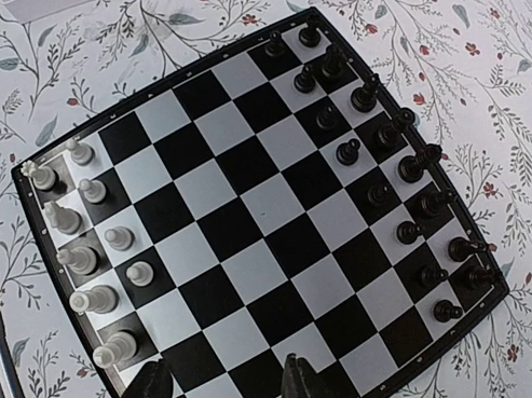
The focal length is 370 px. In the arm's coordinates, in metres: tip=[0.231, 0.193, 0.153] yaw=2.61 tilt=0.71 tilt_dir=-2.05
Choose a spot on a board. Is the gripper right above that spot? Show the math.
Board: at (264, 243)
Going straight down, the gripper lands at: (233, 325)
Offset right in the picture ≈ 0.022 m
Offset up in the picture ≈ 0.052 m
Picture right, in the arm's axes = (cos(yaw), sin(yaw)) = (cos(2.61), sin(2.61)) = (-0.862, 0.507)
Picture up, in the arm's axes = (-sin(yaw), cos(yaw)) = (-0.507, -0.862)
Move = offset right × picture right + offset up × picture up = 0.022 × (-0.862, 0.507) + 0.052 × (-0.507, -0.862) = (-0.045, -0.034) m
Target = tip + move = (0.231, 0.193) + (-0.045, -0.034) = (0.186, 0.159) m
Length of the move = √((-0.045)² + (-0.034)²) = 0.056 m
Lined up (within 0.02 m)? 0.056 ≥ 0.02, so no
